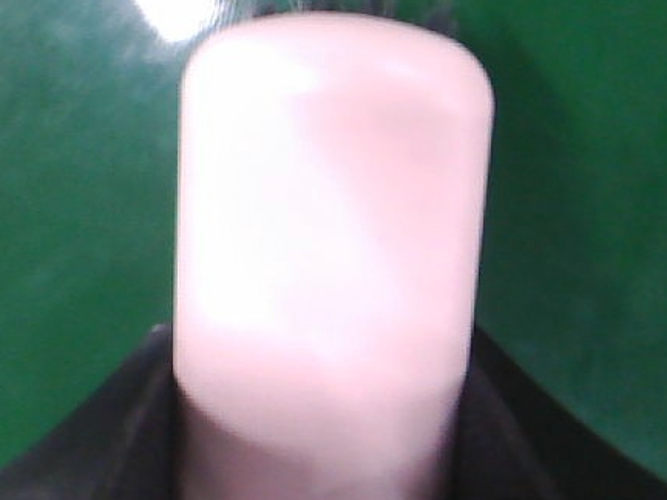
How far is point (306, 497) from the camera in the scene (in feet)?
0.350

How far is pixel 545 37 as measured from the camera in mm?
158

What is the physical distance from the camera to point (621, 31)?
0.157 meters

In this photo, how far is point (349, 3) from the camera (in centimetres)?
15.9

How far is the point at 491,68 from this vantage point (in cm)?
16.1

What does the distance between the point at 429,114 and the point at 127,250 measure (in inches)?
4.30

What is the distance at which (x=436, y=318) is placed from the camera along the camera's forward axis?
10.4cm

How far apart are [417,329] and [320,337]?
0.043ft

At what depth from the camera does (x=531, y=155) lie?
0.167 meters

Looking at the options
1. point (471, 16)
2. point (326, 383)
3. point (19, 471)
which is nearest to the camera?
point (19, 471)

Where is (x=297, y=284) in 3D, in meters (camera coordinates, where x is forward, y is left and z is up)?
(0.099, 0.005, -0.005)

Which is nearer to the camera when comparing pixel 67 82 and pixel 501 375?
pixel 501 375

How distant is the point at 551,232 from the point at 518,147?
21 millimetres

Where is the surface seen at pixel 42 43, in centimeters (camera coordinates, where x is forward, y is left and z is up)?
(16.7, 6.5, 4.6)

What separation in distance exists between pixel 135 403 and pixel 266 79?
4.3 centimetres

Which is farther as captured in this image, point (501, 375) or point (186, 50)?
point (186, 50)

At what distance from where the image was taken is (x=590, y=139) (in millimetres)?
165

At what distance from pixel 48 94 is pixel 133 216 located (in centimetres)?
3.4

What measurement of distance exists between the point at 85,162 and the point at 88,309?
0.038 meters

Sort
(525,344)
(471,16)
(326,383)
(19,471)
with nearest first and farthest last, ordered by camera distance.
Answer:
(19,471)
(326,383)
(471,16)
(525,344)

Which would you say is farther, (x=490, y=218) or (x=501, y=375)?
(x=490, y=218)

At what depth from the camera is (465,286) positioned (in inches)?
4.25

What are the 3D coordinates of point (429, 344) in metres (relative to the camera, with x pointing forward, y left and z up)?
(0.104, -0.013, -0.013)
